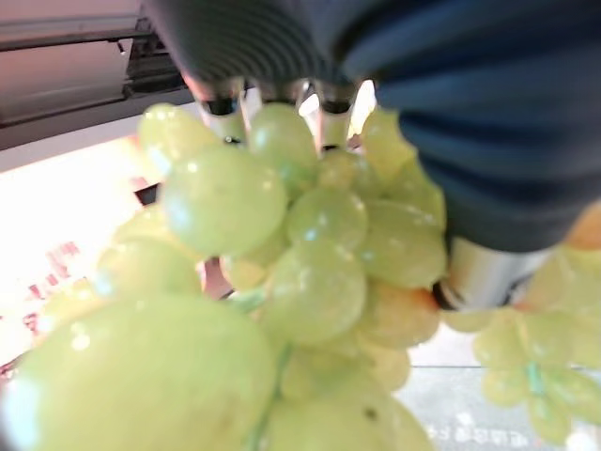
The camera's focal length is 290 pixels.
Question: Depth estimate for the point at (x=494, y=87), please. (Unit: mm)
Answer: about 41 millimetres

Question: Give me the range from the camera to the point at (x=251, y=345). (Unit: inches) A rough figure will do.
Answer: about 3 inches

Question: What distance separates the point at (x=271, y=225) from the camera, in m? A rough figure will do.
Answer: about 0.07 metres

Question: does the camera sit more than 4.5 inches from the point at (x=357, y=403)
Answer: nope

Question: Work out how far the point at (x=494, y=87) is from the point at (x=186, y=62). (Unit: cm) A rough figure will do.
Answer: about 7 centimetres

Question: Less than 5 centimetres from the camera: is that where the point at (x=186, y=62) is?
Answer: nope

